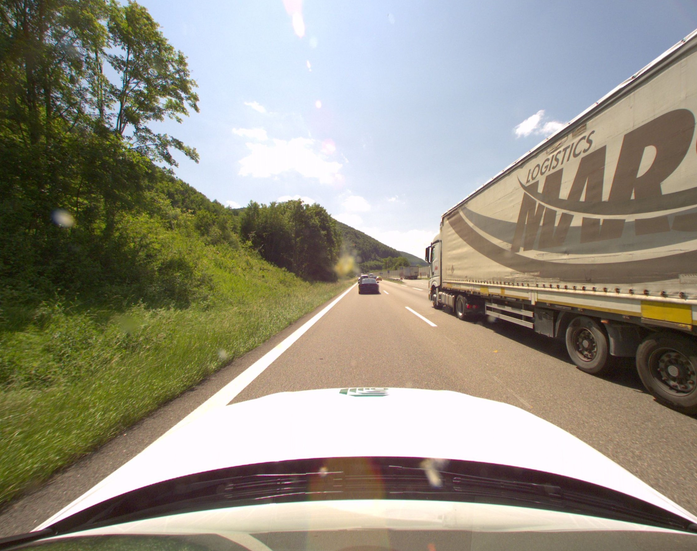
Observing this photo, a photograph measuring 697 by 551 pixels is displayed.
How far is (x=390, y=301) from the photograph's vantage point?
60.6 feet

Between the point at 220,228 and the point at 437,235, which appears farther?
the point at 220,228

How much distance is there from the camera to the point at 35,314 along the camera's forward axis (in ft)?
21.1

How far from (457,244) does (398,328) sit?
13.2 ft

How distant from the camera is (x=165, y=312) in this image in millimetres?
8964

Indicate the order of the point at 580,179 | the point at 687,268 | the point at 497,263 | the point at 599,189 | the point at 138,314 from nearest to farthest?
1. the point at 687,268
2. the point at 599,189
3. the point at 580,179
4. the point at 497,263
5. the point at 138,314

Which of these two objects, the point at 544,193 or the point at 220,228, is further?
the point at 220,228

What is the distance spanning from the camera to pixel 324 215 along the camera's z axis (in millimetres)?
53743

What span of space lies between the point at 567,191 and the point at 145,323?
10018 mm

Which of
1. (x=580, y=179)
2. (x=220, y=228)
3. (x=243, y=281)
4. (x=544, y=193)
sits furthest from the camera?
(x=220, y=228)

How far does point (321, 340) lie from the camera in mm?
7341

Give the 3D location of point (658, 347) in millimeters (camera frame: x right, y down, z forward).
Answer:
(3876, 889, 3621)

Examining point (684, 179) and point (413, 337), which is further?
point (413, 337)

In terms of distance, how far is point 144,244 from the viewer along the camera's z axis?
1234 cm

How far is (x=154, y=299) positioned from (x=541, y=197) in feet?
36.9

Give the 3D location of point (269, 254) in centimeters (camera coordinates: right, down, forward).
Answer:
(-1334, -353, 5153)

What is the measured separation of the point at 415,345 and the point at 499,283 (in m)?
2.67

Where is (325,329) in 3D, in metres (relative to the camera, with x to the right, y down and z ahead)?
(-0.69, 1.59, 9.07)

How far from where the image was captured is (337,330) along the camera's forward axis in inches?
343

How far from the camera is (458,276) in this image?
10.4 metres

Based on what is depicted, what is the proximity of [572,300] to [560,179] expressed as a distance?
2033 mm

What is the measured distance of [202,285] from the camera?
44.1 feet

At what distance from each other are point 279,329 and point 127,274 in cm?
570
